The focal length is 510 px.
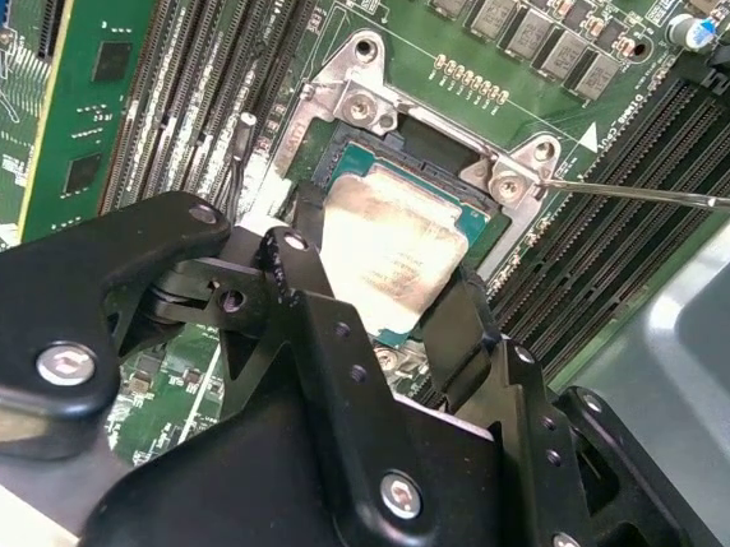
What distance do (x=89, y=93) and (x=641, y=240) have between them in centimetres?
15.6

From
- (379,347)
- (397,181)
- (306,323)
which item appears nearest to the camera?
(306,323)

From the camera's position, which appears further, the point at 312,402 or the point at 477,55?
the point at 477,55

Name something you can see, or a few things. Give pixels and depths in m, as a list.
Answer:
- cpu [394, 239]: 0.142 m

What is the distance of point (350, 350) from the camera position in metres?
0.082

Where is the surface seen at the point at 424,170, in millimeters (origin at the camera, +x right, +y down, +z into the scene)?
(16, -29, 141)

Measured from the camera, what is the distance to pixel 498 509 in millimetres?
77

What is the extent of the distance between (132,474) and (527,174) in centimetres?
12.1

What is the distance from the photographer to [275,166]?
0.468ft

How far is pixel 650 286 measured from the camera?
165mm

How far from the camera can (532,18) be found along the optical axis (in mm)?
119

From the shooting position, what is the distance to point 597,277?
6.34 inches

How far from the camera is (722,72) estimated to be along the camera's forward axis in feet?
0.397

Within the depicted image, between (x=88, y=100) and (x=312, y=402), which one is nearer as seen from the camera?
(x=312, y=402)

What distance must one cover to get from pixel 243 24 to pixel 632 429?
16.0 cm

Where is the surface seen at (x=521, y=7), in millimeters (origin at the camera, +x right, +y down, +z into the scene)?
(37, -63, 120)

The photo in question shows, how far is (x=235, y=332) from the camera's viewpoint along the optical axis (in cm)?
10.7

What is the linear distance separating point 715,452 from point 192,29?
0.172 m
